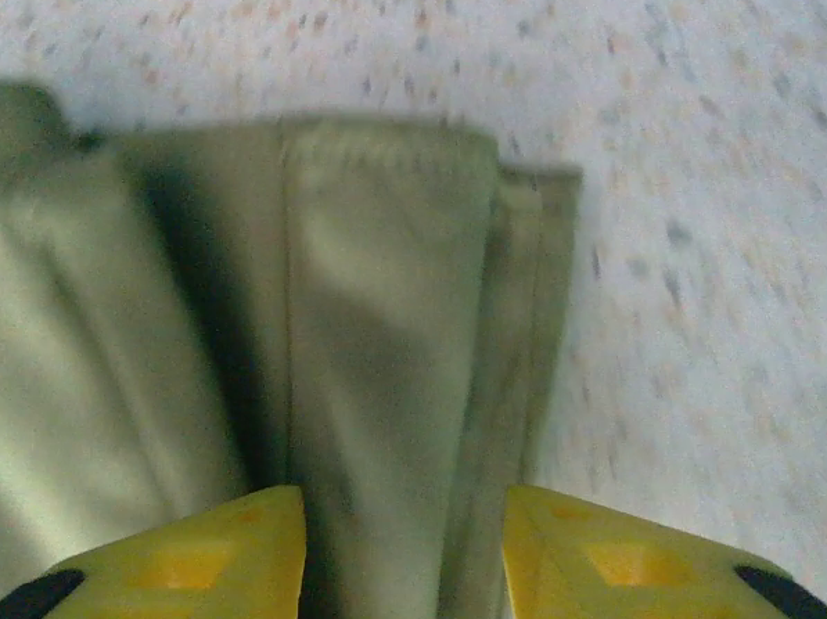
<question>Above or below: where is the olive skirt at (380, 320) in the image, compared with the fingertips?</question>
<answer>The olive skirt at (380, 320) appears above the fingertips in the image.</answer>
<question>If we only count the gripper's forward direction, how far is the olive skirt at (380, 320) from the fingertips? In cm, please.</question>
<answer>The olive skirt at (380, 320): 1.6 cm.</answer>
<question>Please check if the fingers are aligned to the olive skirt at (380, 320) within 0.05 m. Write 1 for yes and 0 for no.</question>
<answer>1</answer>
